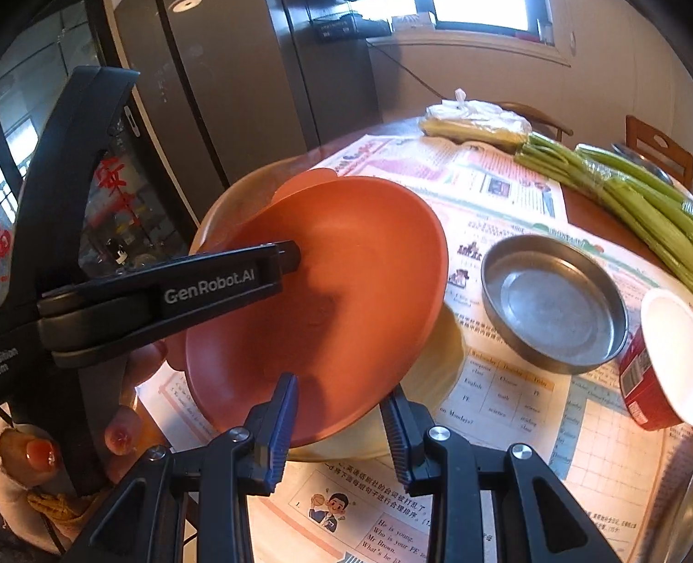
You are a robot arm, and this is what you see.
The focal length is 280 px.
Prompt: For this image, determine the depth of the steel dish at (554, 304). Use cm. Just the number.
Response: 18.2

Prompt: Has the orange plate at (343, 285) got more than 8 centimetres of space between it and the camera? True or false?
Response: true

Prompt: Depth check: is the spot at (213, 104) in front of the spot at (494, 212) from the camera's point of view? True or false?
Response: false

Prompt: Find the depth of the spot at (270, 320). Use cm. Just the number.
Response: 15.8

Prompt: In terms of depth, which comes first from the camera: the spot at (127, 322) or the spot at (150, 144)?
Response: spot at (127, 322)

